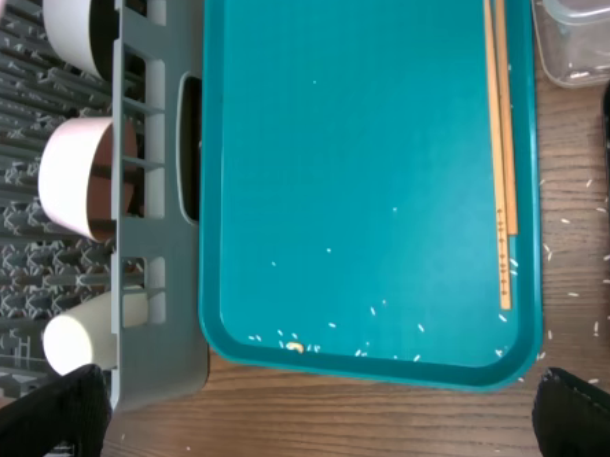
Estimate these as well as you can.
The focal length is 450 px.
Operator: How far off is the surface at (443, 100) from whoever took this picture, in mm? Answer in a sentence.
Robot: In camera coordinates, the surface at (443, 100) has a depth of 350 mm.
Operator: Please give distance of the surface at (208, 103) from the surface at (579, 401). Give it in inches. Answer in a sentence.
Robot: The vector from the surface at (208, 103) to the surface at (579, 401) has a length of 17.1 in.
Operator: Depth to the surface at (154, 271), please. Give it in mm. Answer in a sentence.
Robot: The camera is separated from the surface at (154, 271) by 408 mm.
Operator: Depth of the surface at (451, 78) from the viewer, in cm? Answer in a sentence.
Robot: The surface at (451, 78) appears at a camera distance of 34.8 cm.
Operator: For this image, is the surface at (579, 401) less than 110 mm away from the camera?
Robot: Yes
